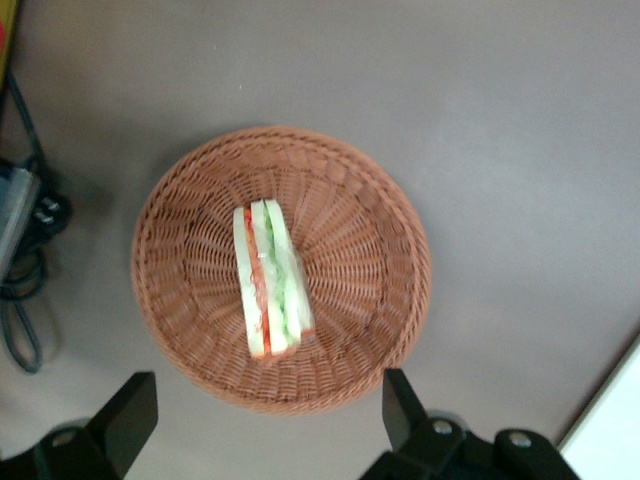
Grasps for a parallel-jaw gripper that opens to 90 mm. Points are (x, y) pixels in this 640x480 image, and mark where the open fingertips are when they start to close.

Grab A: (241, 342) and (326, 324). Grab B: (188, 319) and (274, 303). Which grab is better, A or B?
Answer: A

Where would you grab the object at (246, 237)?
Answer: [[234, 330], [322, 309]]

